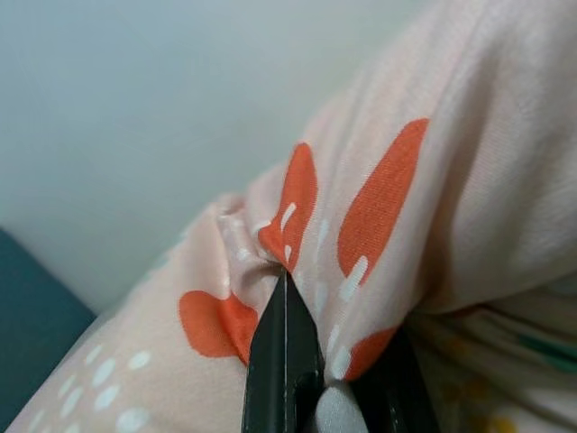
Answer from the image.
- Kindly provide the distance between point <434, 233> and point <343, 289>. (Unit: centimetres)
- 1.9 cm.
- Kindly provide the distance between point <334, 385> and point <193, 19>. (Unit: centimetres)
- 98.3 cm.
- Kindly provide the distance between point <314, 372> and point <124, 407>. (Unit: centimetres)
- 7.0 cm.
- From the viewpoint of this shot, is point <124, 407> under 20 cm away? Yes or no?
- Yes.
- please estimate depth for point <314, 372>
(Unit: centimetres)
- 6.8 cm.
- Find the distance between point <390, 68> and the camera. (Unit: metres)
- 0.071 m.
